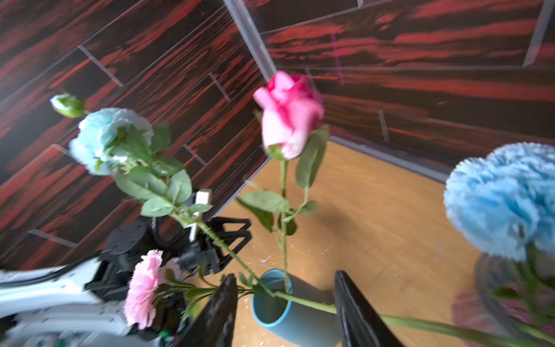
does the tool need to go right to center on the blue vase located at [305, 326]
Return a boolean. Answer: true
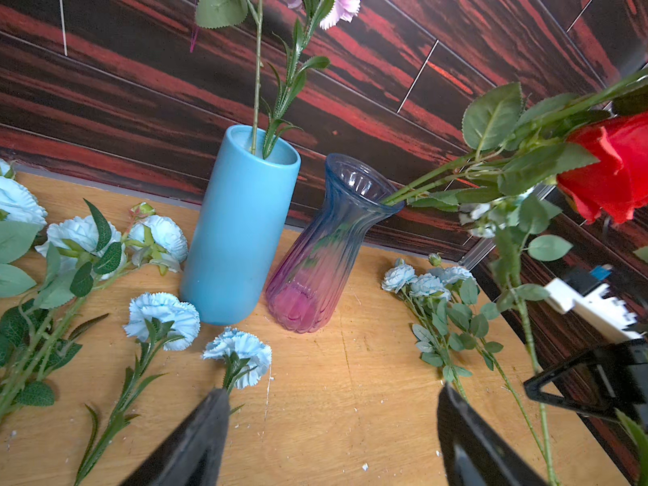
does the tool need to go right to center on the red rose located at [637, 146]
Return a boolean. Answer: true
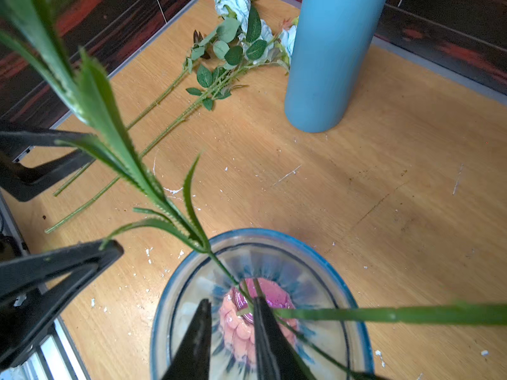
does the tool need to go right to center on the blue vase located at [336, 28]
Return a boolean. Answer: true
